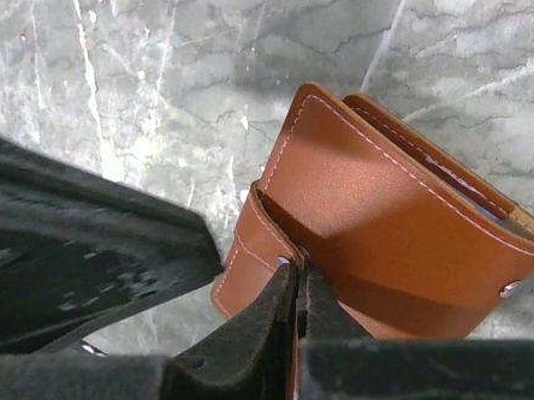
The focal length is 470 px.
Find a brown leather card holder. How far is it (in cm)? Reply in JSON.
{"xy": [420, 246], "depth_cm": 12.7}
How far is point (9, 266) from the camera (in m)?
0.083
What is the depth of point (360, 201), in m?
0.132
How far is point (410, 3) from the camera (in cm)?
12.4
